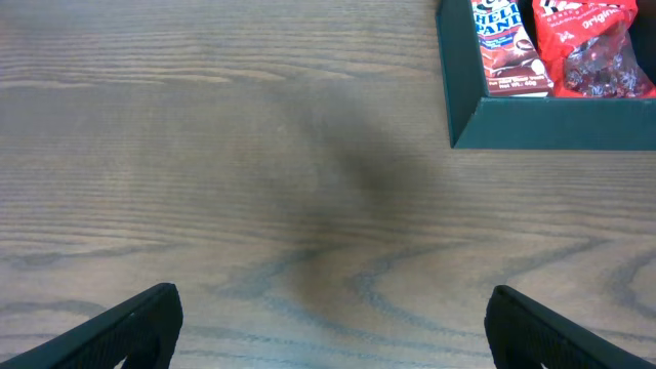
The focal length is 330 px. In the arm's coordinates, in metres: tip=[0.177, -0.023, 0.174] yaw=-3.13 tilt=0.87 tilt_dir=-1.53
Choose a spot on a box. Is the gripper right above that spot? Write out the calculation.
Box: pixel (493, 122)
Spot straight below the gripper: (337, 320)
Error right in the picture ≈ 0.130 m
Error up in the picture ≈ 0.151 m
Picture right, in the arm's axes = (cos(yaw), sin(yaw)) = (cos(-3.13), sin(-3.13)) = (-1.000, -0.012)
Picture up, in the arm's axes = (-sin(yaw), cos(yaw)) = (0.012, -1.000)
Move = error right * picture right + error up * picture up = 0.130 * (-1.000, -0.012) + 0.151 * (0.012, -1.000) = (-0.128, -0.153) m
New position = tip + move = (0.177, -0.023) + (-0.128, -0.153) = (0.049, -0.176) m
Length of the move = sqrt((-0.128)^2 + (-0.153)^2) = 0.199 m
Lined up (within 0.02 m)? 0.199 >= 0.02, so no
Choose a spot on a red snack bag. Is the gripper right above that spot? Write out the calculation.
Red snack bag: pixel (584, 41)
Spot straight below the gripper: (337, 320)
Error right in the picture ≈ 0.235 m
Error up in the picture ≈ 0.244 m
Picture right, in the arm's axes = (cos(yaw), sin(yaw)) = (cos(-3.13), sin(-3.13)) = (-1.000, -0.012)
Picture up, in the arm's axes = (-sin(yaw), cos(yaw)) = (0.012, -1.000)
Move = error right * picture right + error up * picture up = 0.235 * (-1.000, -0.012) + 0.244 * (0.012, -1.000) = (-0.232, -0.247) m
New position = tip + move = (0.177, -0.023) + (-0.232, -0.247) = (-0.055, -0.270) m
Length of the move = sqrt((-0.232)^2 + (-0.247)^2) = 0.339 m
Lined up (within 0.02 m)? 0.339 >= 0.02, so no
